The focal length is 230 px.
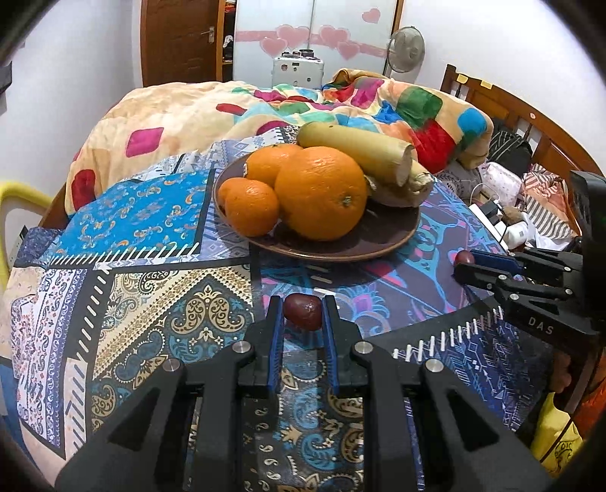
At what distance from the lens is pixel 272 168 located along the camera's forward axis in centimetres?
17.4

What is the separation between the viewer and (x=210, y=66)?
5.610 feet

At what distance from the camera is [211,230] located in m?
0.186

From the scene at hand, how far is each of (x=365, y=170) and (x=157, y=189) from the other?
0.709 feet

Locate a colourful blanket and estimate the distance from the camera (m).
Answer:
(416, 109), 0.562 m

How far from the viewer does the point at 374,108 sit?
684 millimetres

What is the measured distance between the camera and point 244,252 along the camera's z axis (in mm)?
172

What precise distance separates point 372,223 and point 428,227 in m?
0.071

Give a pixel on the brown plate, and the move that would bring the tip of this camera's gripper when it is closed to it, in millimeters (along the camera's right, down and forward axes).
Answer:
(382, 242), offset (60, -36, 40)

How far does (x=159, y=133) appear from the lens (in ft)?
1.293

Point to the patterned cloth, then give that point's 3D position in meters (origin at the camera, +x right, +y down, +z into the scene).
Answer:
(151,295), at (-0.108, 0.036, 0.137)

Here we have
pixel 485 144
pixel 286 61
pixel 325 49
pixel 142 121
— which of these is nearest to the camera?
pixel 142 121

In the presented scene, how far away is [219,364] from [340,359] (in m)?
0.040

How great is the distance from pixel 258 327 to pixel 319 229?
0.078 meters

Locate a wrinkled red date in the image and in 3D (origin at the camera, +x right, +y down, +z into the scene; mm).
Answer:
(303, 311), at (0, 35, 117)

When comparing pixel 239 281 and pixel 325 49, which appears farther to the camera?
pixel 325 49

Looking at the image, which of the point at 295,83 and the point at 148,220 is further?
the point at 295,83

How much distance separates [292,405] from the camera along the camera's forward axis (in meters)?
0.100

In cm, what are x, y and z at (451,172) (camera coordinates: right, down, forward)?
(44.4, -21.5, 57.5)

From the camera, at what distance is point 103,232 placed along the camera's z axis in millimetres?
171

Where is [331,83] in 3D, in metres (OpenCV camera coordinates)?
(0.136, -0.795, 0.948)
